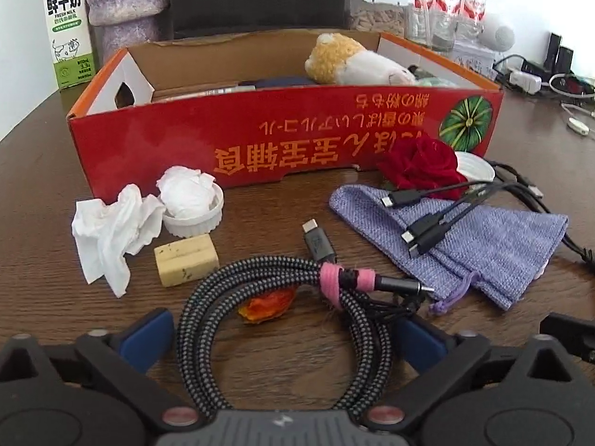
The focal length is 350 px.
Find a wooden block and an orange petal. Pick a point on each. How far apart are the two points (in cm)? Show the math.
Wooden block: at (183, 261), depth ≈ 17.1 cm
Orange petal: at (270, 306), depth ≈ 15.3 cm
Difference in the image plane ≈ 4.7 cm
Depth difference = 17.1 - 15.3 = 1.8 cm
Total distance = sqrt(difference in the image plane^2 + depth difference^2) = sqrt(4.7^2 + 1.8^2) = 5.0 cm
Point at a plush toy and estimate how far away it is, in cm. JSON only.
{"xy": [338, 59], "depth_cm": 31.3}
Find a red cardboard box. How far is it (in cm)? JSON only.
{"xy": [129, 134], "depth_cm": 19.0}
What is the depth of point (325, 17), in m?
0.454
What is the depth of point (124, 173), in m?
0.207
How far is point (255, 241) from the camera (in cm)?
20.1
